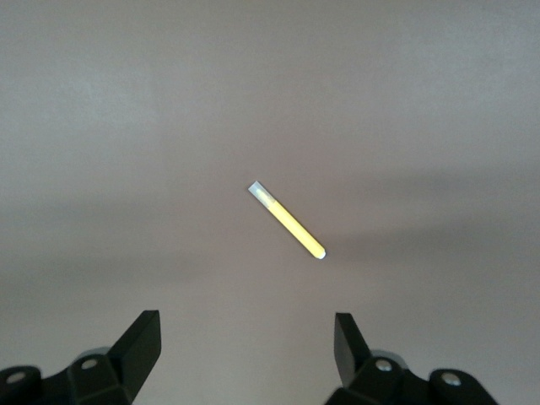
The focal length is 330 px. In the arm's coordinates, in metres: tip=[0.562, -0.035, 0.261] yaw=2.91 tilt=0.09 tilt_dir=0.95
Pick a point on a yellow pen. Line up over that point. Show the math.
Yellow pen: pixel (287, 222)
Spot straight below the gripper: (268, 210)
Error right in the image ≈ 0.023 m
Error up in the image ≈ -0.016 m
Image right, in the arm's axes = (cos(yaw), sin(yaw)) = (cos(2.91), sin(2.91)) = (-0.973, 0.230)
Image up, in the arm's axes = (-sin(yaw), cos(yaw)) = (-0.230, -0.973)
Move = error right · image right + error up · image up = 0.023 · (-0.973, 0.230) + (-0.016) · (-0.230, -0.973) = (-0.019, 0.021) m
Target = tip + move = (0.562, -0.035) + (-0.019, 0.021) = (0.543, -0.014) m
Distance to move = √((-0.019)² + 0.021²) = 0.028 m
Lined up already (within 0.02 m)? 0.028 ≥ 0.02, so no
